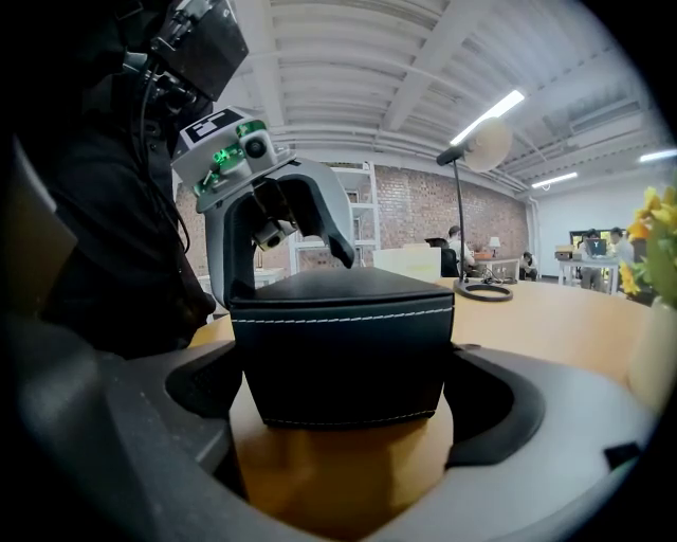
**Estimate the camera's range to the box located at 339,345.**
About 8cm.

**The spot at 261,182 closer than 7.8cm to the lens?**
No.

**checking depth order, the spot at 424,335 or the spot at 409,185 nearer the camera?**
The spot at 424,335.

